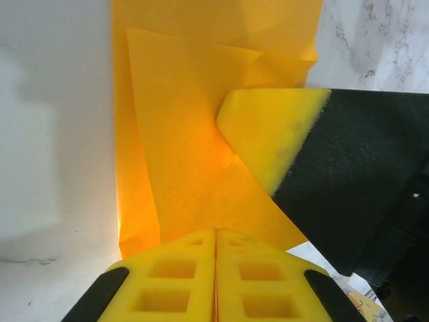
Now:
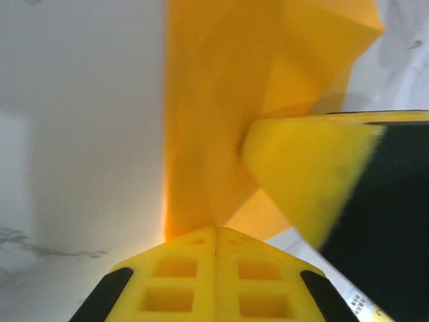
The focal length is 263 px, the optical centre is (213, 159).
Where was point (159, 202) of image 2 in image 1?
[108, 216]
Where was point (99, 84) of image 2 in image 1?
[49, 115]
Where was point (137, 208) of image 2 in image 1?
[86, 221]
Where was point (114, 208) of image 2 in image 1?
[63, 220]
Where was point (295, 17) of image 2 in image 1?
[241, 54]
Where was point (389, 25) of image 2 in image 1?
[340, 57]
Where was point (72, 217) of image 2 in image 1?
[22, 229]
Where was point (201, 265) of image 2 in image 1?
on the gripper
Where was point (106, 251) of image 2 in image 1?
[55, 259]
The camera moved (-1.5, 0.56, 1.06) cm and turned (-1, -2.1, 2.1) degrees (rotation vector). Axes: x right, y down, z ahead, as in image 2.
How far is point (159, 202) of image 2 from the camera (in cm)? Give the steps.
Same point in image 1: (108, 216)
Lens distortion: small
Corrected for the turn = (108, 216) rotated by (1, 2.1, -2.1) degrees = (121, 214)
Parallax in x = 121 − 159 = -38 px
Pixels from centre = 121 − 213 = -92 px
Depth = (focal length × move right − pixels from centre × move ahead) ÷ parallax = (263 × (-1.5) − (-92) × 1.06) ÷ (-38) = (-394.5 − (-97.52)) ÷ (-38) = -296.98 ÷ (-38) = 7.8 cm
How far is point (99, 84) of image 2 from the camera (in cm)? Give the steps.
Same point in image 1: (49, 115)
Lens distortion: small
Corrected for the turn = (49, 115) rotated by (1, 2.1, -2.1) degrees = (60, 117)
Parallax in x = 60 − 99 = -39 px
Pixels from centre = 60 − 213 = -153 px
Depth = (focal length × move right − pixels from centre × move ahead) ÷ parallax = (263 × (-1.5) − (-153) × 1.06) ÷ (-39) = (-394.5 − (-162.18)) ÷ (-39) = -232.32 ÷ (-39) = 6.0 cm
